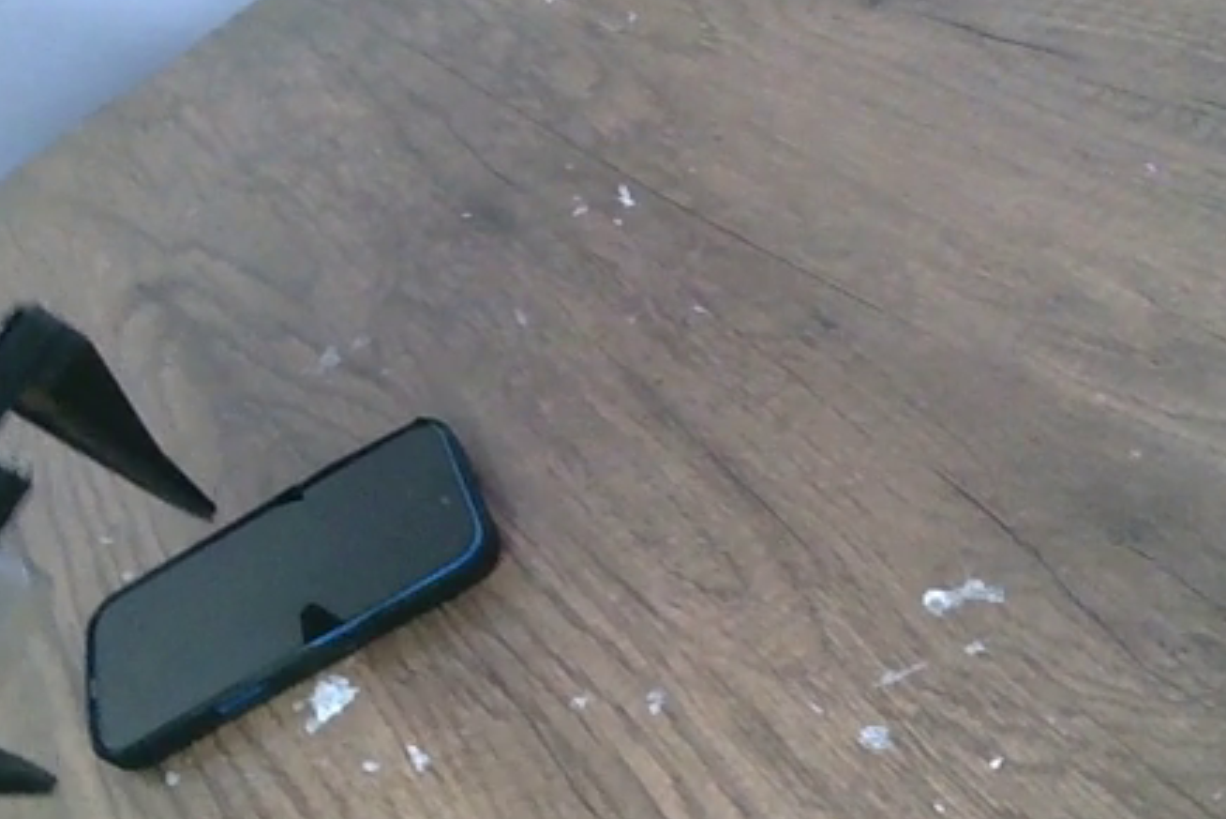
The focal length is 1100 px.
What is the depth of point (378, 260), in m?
0.481
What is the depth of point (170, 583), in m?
0.394
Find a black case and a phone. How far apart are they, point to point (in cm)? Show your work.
Black case: pixel (426, 595), depth ≈ 35.5 cm
Phone: pixel (389, 533), depth ≈ 37.0 cm
Difference across the image ≈ 2.5 cm
Depth difference = 37.0 - 35.5 = 1.5 cm
Total distance = √(difference across the image² + depth difference²) = √(2.5² + 1.5²) = 2.9 cm
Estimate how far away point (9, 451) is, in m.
0.493
